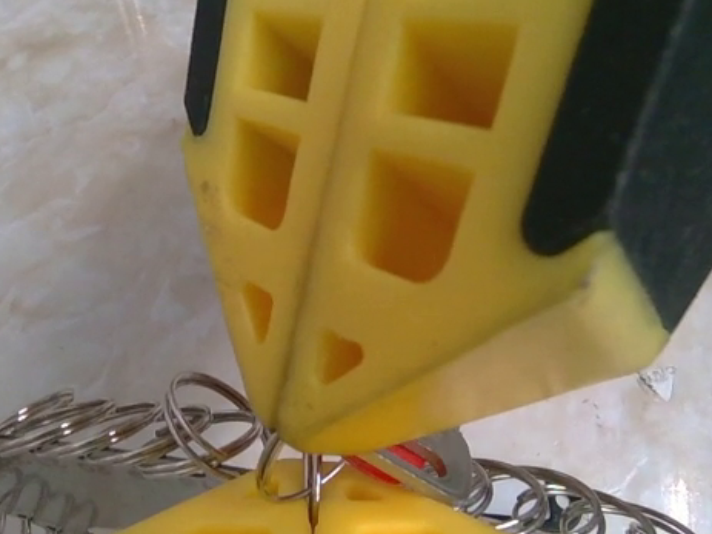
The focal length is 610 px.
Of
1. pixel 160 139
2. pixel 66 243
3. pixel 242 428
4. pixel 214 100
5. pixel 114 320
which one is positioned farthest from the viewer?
pixel 160 139

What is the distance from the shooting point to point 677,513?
0.213m

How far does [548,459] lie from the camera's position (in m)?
0.223

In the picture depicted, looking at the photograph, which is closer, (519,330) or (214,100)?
(519,330)

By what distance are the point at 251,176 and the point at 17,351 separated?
220 mm

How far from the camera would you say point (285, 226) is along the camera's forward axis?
0.198ft

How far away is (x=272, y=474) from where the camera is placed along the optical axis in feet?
0.275

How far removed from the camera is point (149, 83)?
358mm

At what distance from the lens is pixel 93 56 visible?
37.6 cm

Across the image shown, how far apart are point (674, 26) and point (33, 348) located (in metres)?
0.260

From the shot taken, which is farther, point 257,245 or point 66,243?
point 66,243

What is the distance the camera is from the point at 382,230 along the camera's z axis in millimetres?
57

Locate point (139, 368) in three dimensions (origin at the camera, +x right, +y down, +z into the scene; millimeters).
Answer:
(-88, 41, 238)

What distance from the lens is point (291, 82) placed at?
0.067 meters

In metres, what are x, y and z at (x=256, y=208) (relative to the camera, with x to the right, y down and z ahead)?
(-0.011, -0.007, 0.068)

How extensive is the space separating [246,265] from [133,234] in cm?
23.9

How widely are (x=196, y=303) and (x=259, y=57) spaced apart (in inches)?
8.16

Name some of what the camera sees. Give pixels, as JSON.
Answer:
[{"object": "keyring", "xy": [76, 437]}, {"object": "red-tagged key", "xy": [409, 459]}]
